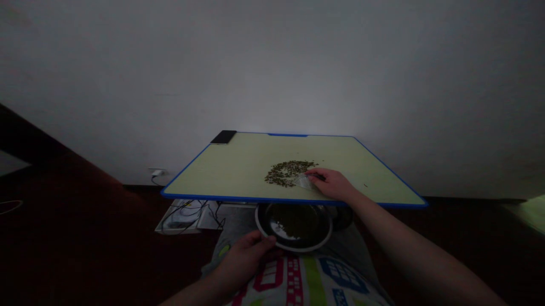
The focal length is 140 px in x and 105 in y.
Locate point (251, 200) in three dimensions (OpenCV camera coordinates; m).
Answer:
(-0.062, 0.158, 0.347)

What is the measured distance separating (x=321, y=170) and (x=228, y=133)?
47.7cm

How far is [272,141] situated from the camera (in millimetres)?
629

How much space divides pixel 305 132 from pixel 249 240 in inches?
21.74

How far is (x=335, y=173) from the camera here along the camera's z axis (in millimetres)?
313

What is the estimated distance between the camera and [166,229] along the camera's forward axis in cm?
75.5

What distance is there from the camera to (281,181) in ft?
1.202

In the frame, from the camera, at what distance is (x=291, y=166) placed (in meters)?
0.425

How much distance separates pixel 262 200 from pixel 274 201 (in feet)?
0.097

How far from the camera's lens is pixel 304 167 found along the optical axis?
421 millimetres

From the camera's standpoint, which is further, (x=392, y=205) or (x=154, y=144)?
(x=154, y=144)

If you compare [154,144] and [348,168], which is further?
[154,144]

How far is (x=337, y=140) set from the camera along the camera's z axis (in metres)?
0.633

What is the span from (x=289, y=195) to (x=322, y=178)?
0.102m

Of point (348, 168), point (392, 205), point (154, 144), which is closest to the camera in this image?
point (392, 205)

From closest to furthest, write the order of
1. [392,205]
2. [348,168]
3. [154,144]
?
[392,205] < [348,168] < [154,144]

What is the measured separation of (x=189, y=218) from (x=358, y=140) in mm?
1137

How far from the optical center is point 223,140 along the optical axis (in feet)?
1.859

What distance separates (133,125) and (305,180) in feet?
3.408

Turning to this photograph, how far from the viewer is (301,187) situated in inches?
13.80

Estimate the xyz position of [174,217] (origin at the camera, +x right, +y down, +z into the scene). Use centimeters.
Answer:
(-62.5, 52.6, 84.2)

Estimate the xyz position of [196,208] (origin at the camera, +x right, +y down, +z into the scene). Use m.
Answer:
(-0.520, 0.475, 0.898)
